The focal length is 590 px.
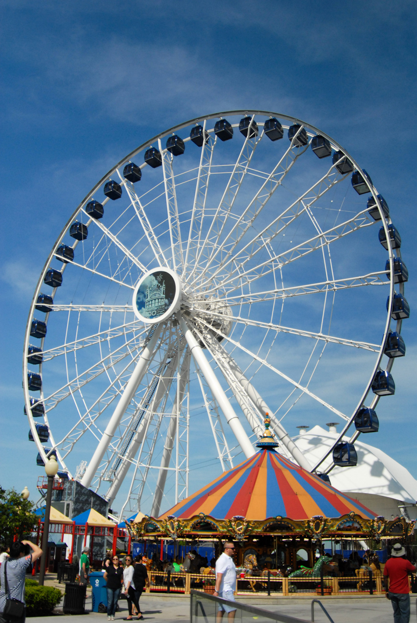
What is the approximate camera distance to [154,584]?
18.1 metres

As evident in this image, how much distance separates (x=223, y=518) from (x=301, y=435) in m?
27.0

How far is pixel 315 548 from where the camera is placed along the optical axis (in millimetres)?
19812

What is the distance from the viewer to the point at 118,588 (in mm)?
11570

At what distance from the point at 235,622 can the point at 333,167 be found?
23029mm

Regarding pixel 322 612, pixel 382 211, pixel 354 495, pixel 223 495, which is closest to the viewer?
pixel 322 612

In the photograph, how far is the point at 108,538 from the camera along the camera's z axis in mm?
32719

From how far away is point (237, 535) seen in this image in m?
17.4

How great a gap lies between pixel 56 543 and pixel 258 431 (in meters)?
10.9

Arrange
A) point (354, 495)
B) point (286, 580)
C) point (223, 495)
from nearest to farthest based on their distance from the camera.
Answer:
point (286, 580), point (223, 495), point (354, 495)

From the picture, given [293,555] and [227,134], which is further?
[227,134]

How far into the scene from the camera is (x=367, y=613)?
1226 centimetres

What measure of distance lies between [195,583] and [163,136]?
21348 millimetres

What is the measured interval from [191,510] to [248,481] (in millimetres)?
2100

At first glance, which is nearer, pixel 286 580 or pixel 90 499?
pixel 286 580

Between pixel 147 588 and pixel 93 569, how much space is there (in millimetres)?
7118

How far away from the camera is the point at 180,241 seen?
1089 inches

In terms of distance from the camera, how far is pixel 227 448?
2370cm

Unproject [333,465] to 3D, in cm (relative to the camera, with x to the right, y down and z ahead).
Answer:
(520, 640, 2455)

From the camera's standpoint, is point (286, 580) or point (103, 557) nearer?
point (286, 580)

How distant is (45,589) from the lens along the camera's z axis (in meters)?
11.9

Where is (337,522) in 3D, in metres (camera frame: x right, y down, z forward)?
(3.85, 6.27, 17.58)

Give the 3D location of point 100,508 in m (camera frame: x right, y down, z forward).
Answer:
(-4.91, 8.95, 26.86)
